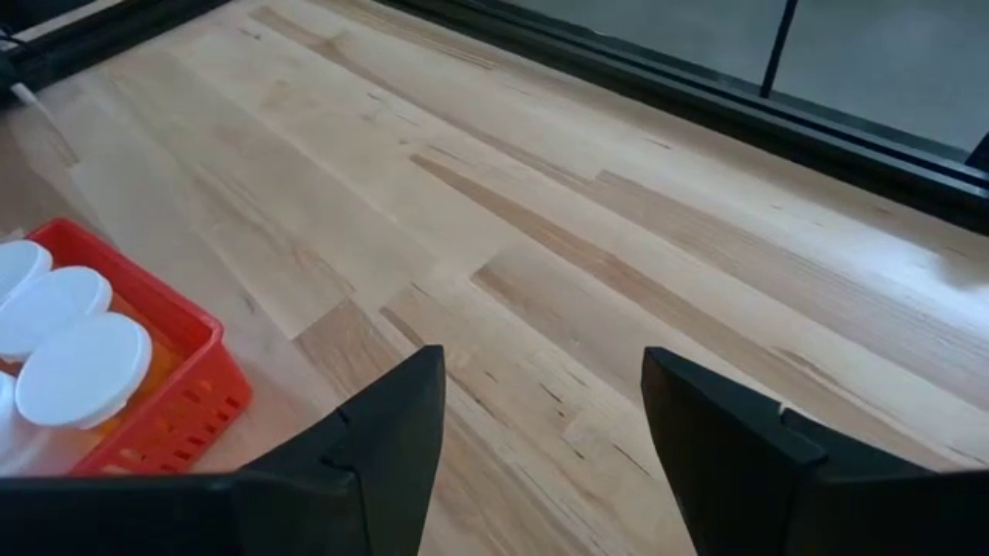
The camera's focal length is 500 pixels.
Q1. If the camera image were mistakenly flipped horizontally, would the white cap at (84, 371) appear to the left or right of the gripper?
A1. right

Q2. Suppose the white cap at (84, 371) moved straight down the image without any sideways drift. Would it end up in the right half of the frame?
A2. no

